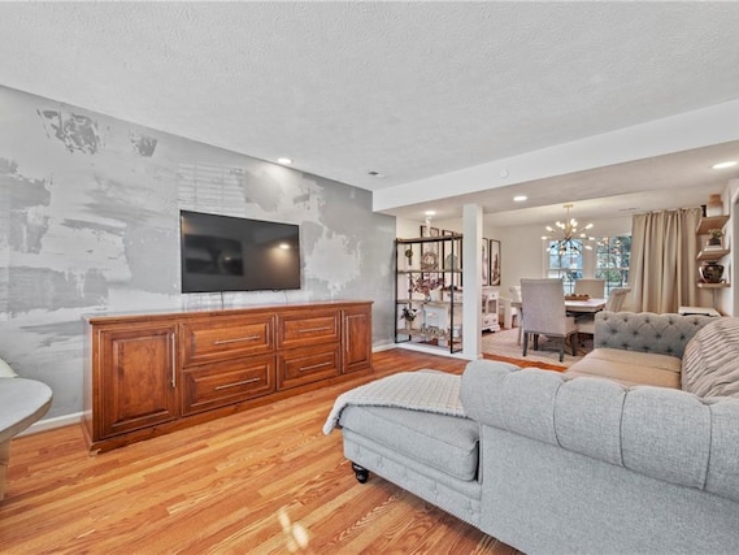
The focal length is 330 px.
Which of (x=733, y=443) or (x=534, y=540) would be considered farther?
(x=534, y=540)

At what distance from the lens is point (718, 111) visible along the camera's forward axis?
2518 mm

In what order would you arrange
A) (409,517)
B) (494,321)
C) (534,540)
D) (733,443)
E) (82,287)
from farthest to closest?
(494,321) > (82,287) > (409,517) > (534,540) > (733,443)

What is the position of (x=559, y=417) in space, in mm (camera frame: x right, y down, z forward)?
(577, 429, 1049)

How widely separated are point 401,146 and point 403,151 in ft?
0.45

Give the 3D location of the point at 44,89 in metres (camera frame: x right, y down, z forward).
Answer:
(-2.23, -1.29, 2.18)

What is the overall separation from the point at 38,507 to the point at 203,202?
2409 mm

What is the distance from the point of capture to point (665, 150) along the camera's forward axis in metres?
2.72

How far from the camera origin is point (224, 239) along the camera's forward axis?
125 inches

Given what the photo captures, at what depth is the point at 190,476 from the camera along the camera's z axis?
6.06 feet

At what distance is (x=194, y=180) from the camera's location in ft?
9.99

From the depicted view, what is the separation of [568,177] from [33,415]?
4.05 meters

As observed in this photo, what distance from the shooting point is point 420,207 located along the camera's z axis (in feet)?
15.7

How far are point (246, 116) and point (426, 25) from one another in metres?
1.55

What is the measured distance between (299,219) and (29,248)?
7.77ft

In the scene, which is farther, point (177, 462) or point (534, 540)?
point (177, 462)

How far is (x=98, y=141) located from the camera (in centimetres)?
252

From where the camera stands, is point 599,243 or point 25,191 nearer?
point 25,191

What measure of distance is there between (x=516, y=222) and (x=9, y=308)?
27.4ft

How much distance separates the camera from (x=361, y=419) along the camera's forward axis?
1.72 m

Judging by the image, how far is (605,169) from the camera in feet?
10.2

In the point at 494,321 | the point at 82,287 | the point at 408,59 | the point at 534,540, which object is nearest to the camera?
the point at 534,540

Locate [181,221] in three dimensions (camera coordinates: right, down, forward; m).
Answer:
(-1.70, -0.50, 2.92)
